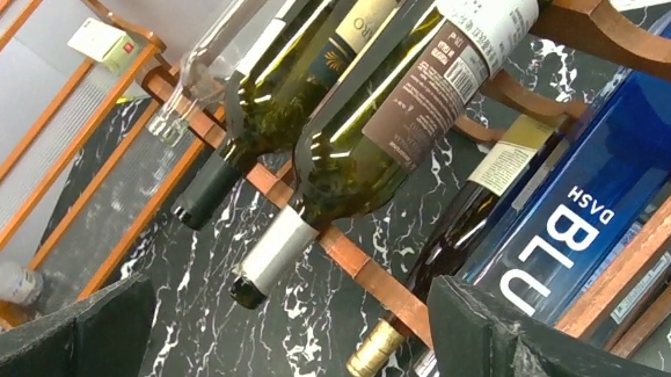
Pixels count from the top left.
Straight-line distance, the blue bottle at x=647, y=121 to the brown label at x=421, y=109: 15.3 cm.
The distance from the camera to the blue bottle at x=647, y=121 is 31.7 cm.
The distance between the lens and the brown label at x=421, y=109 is 28.7 cm.
